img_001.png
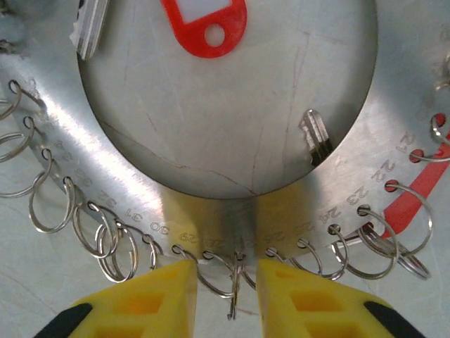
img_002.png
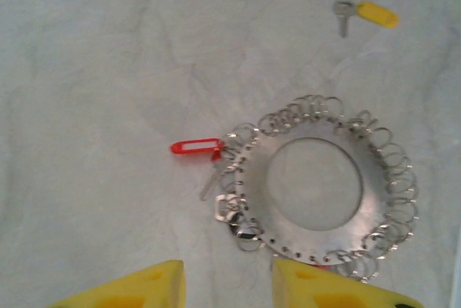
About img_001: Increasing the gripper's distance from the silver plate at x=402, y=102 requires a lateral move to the left.
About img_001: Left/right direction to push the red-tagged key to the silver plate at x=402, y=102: right.
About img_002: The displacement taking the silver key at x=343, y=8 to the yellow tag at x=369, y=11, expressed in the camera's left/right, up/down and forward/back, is 28 mm to the right, 4 mm down and 4 mm back.
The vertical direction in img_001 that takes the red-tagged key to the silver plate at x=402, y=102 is down.
